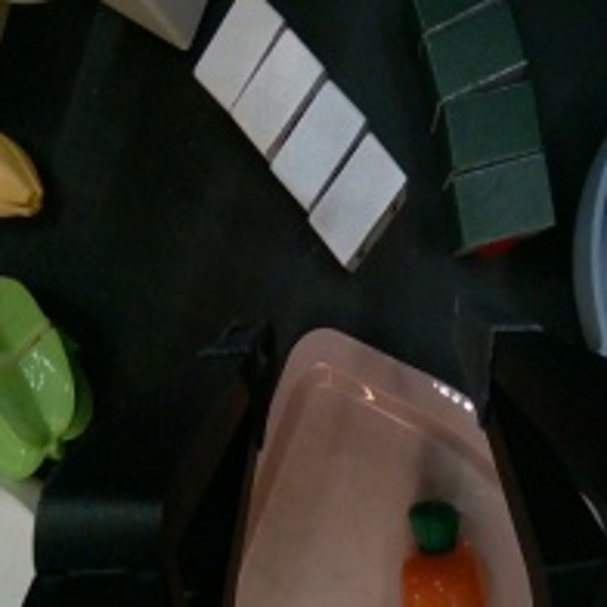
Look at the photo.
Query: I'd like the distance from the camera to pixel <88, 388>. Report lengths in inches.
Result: 9.4
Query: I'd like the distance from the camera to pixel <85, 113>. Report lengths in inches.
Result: 9.9
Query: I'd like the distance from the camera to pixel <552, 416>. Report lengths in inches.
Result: 3.5
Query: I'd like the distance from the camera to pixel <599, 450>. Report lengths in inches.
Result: 3.0
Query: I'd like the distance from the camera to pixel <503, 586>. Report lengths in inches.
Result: 8.2
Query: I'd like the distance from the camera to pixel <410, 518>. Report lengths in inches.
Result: 7.8
